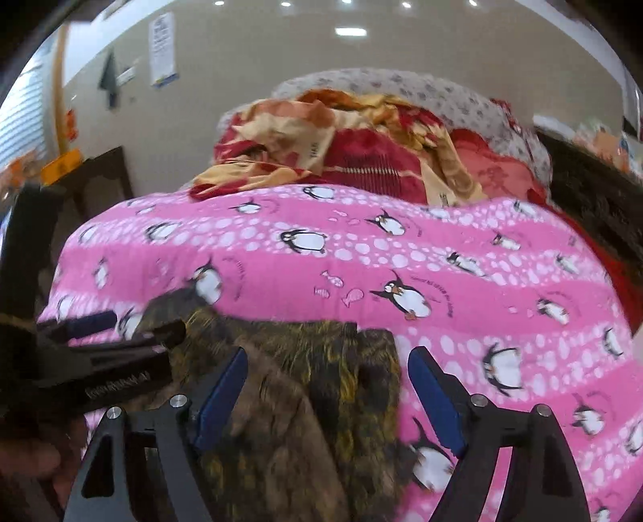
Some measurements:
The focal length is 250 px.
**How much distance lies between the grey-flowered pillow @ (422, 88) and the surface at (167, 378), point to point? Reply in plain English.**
That's roughly 36.9 in.

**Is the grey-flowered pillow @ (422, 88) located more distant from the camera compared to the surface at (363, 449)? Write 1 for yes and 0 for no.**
1

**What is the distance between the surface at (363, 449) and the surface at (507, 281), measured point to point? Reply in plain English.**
It's about 9.5 in.

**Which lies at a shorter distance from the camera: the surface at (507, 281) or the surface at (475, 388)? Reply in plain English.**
It's the surface at (475, 388).

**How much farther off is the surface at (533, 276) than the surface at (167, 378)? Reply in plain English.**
Something like 3.6 in.

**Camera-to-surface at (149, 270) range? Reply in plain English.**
Depth: 8.9 in.

